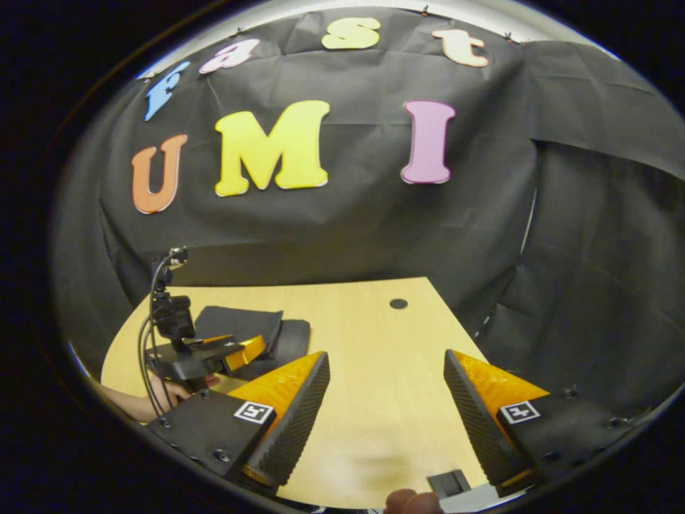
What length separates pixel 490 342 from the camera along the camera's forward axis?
871mm

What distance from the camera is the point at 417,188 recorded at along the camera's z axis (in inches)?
25.40

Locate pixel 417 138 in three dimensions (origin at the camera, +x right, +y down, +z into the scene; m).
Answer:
(0.201, -0.404, 0.569)

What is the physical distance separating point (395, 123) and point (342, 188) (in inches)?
10.93

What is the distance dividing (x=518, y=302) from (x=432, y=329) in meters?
0.54

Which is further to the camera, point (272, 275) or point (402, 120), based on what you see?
point (272, 275)

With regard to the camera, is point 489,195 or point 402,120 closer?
point 402,120

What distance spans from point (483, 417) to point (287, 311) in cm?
64.0

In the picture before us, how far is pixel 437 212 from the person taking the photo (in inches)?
26.95

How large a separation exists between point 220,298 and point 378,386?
0.62 m

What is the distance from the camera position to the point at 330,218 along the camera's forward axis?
2.191ft

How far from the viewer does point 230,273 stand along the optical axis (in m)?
0.76

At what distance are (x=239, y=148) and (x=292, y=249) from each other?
0.40m

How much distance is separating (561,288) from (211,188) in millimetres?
1276

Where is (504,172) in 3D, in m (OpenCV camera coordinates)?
(0.547, -0.351, 0.605)

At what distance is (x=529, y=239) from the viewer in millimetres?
665

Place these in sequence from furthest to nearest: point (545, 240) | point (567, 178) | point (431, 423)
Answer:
point (545, 240) > point (567, 178) > point (431, 423)

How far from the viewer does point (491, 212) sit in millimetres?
667

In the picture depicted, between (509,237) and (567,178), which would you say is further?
(509,237)

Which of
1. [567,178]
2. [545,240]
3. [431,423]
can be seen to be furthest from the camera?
[545,240]

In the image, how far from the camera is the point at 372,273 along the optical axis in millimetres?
783

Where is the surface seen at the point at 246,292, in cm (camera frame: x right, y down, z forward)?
(-34.6, 13.6, 75.6)

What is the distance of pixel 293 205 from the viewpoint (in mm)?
647
